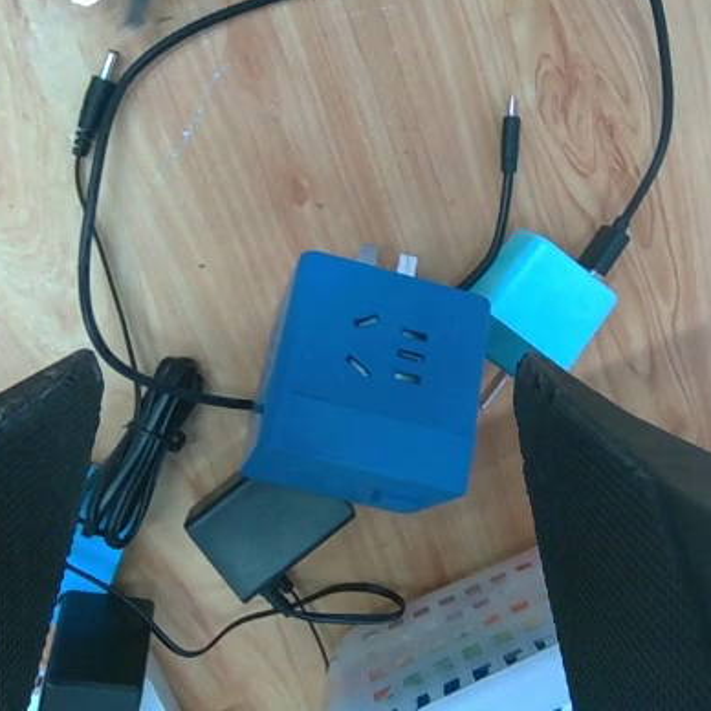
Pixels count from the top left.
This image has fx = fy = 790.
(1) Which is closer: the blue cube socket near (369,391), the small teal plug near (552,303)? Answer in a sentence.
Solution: Comparing the blue cube socket near (369,391) with the small teal plug near (552,303), the nearer to the camera is the blue cube socket.
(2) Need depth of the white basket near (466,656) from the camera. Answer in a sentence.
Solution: The range from the camera to the white basket near (466,656) is 24.5 cm.
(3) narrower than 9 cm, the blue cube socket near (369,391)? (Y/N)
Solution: Y
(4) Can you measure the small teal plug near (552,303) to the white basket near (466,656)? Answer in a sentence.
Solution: The distance separating the small teal plug near (552,303) and the white basket near (466,656) is roughly 11.7 cm.
